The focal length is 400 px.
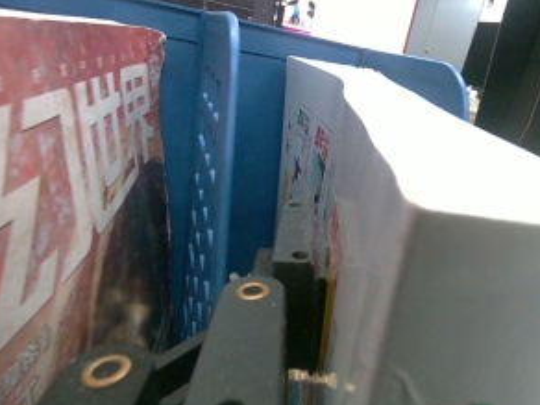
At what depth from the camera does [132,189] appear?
0.154 meters

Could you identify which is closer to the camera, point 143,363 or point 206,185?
point 143,363

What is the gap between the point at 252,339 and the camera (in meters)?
0.068

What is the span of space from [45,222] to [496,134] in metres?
1.584

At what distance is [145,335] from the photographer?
176mm

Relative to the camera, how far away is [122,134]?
142mm

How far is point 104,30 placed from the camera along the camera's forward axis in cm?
12.0

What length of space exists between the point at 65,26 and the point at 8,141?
0.114 feet

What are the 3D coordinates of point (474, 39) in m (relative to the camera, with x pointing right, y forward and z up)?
(1.178, 2.192, 0.940)

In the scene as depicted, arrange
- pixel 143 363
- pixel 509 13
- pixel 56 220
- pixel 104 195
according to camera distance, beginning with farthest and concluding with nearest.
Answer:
1. pixel 509 13
2. pixel 104 195
3. pixel 56 220
4. pixel 143 363

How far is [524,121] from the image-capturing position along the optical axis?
1.309 meters

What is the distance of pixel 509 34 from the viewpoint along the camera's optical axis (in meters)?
1.252

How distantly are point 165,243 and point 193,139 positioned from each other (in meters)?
0.057

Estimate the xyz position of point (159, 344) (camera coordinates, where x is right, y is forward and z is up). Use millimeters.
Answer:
(-54, 205, -71)

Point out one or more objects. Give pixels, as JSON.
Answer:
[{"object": "thick book", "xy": [478, 289]}]

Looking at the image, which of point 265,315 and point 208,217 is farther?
point 208,217

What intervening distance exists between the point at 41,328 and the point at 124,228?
0.187 ft

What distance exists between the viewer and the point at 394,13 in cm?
174.8
